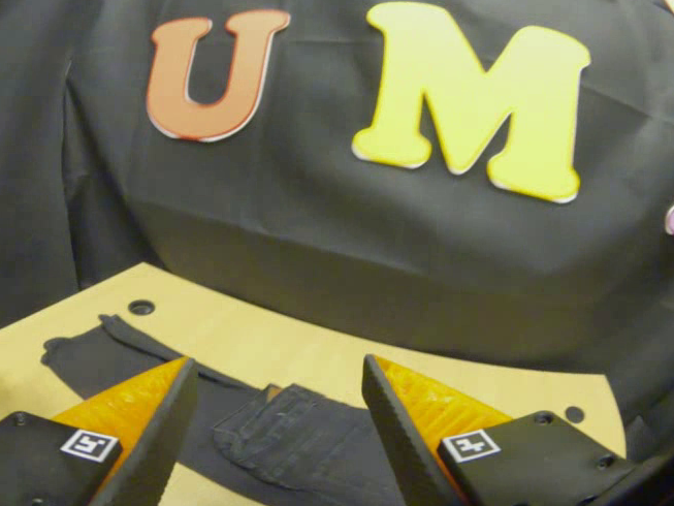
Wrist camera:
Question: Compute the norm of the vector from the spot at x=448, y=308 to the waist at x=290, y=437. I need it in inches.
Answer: ~13.5 in

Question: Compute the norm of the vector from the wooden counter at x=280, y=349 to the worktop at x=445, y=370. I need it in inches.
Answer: ~11.8 in

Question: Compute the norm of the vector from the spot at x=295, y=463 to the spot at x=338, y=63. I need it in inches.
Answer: ~25.2 in

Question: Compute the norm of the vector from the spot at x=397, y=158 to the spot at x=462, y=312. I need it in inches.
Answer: ~12.1 in

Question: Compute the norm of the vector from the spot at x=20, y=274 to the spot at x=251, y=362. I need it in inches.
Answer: ~31.7 in

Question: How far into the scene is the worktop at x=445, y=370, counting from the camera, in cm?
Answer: ~54.9 cm

